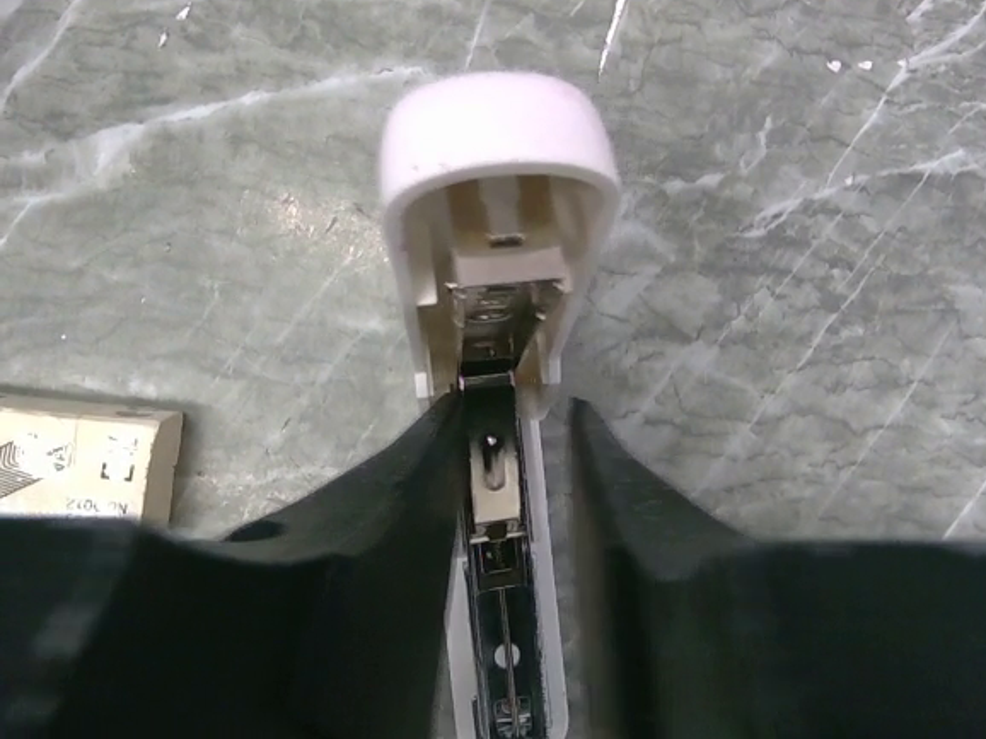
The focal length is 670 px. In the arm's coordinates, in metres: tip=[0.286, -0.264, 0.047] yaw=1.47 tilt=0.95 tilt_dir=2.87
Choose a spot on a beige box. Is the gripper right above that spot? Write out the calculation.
Beige box: at (77, 458)
Going straight down, the gripper lands at: (517, 413)
Gap right in the picture ≈ -0.097 m
Gap up in the picture ≈ -0.012 m
Picture right, in the arm's axes = (cos(yaw), sin(yaw)) = (cos(1.47), sin(1.47)) = (0.101, 0.995)
Picture up, in the arm's axes = (-sin(yaw), cos(yaw)) = (-0.995, 0.101)
Move = gap right × picture right + gap up × picture up = -0.097 × (0.101, 0.995) + (-0.012) × (-0.995, 0.101) = (0.002, -0.098) m
New position = tip + move = (0.286, -0.264) + (0.002, -0.098) = (0.288, -0.362) m
Length of the move = √(0.002² + (-0.098)²) = 0.098 m
Lined up (within 0.02 m)? 0.098 ≥ 0.02, so no
